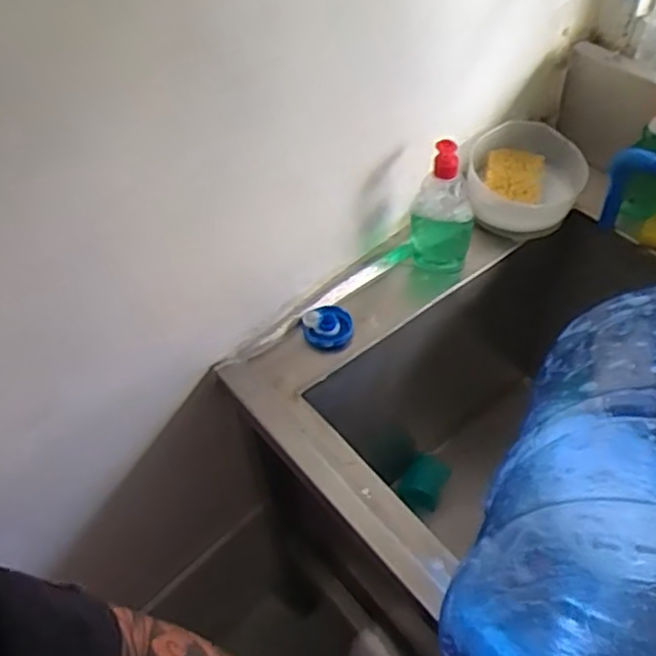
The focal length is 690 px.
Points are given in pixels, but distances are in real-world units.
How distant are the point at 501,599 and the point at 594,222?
59.1 cm

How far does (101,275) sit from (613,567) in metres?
0.42

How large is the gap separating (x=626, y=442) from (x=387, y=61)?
18.06 inches

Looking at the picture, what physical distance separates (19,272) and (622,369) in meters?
0.45

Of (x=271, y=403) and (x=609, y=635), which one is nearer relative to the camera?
(x=609, y=635)

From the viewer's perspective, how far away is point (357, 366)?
76.8cm

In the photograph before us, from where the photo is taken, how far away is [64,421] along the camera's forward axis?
61.4 cm

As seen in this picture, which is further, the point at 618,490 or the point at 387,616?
the point at 387,616

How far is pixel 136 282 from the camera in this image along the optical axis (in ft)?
1.92

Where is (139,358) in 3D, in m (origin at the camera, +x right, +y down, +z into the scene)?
(-0.177, 0.028, 0.644)

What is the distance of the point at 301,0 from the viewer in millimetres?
632

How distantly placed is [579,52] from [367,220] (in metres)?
0.35

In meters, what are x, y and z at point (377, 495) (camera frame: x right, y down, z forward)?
(0.047, 0.157, 0.646)

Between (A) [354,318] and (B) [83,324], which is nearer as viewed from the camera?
(B) [83,324]

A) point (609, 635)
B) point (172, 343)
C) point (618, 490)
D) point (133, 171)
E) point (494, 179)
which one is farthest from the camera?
point (494, 179)

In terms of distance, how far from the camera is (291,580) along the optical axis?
1248mm

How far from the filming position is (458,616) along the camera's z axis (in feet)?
1.42

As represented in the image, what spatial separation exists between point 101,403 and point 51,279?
15.1 cm

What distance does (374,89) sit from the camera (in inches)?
28.52

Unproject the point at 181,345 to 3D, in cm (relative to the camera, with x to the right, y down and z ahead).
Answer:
(-14.4, 1.8, 67.3)

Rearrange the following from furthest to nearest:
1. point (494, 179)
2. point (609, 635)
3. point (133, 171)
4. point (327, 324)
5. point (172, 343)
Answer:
point (494, 179) > point (327, 324) > point (172, 343) > point (133, 171) > point (609, 635)

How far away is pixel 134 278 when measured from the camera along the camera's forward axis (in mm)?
582

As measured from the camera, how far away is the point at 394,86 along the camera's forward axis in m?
0.73
